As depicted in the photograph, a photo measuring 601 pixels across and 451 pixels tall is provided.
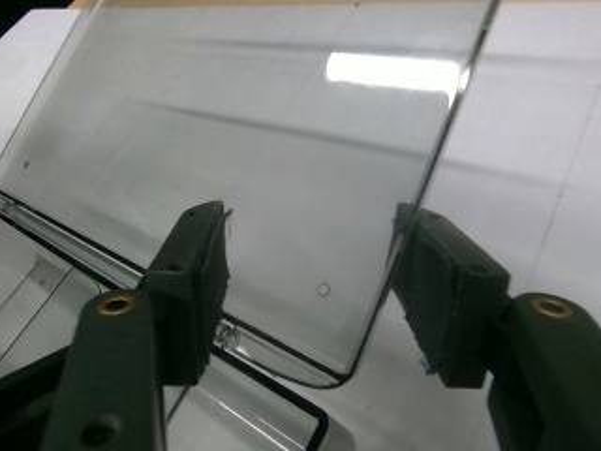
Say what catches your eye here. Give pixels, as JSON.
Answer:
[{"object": "lid", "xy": [275, 170]}]

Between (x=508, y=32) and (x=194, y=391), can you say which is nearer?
(x=194, y=391)

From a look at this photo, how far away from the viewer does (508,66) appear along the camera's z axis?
0.17 metres

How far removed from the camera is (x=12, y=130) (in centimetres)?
28.8

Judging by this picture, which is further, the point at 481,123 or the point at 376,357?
the point at 481,123

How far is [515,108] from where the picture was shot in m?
0.16

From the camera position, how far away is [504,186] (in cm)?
14.4

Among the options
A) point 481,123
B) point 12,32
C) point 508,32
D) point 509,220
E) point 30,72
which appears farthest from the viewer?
point 12,32

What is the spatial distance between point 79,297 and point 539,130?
7.80 inches

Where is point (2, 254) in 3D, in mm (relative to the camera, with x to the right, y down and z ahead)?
(-164, 16, 214)

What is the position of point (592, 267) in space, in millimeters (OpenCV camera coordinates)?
(84, 12, 122)

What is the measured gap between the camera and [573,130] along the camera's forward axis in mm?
147

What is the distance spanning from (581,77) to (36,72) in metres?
0.38

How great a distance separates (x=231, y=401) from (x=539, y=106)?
153 millimetres

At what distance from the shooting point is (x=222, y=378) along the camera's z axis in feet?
0.45

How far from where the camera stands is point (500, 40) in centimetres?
18.0

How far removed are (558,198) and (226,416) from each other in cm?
12.8

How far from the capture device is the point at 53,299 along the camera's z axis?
0.18 m
